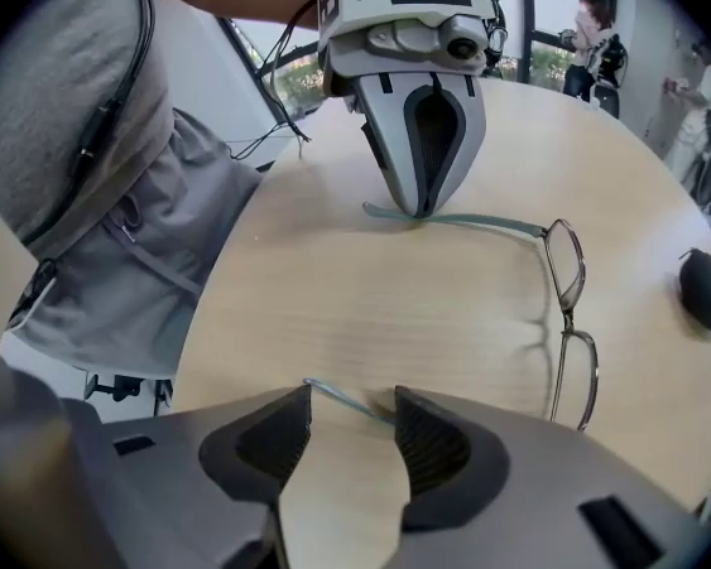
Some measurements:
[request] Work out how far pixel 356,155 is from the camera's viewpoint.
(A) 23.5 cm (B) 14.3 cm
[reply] A
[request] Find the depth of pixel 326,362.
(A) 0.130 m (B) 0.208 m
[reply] A
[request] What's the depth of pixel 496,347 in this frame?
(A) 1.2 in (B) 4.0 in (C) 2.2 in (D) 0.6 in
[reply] B
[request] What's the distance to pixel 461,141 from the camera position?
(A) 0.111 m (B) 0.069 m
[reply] A
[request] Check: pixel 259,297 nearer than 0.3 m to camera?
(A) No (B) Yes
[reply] B
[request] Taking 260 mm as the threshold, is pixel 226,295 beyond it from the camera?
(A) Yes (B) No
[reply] B
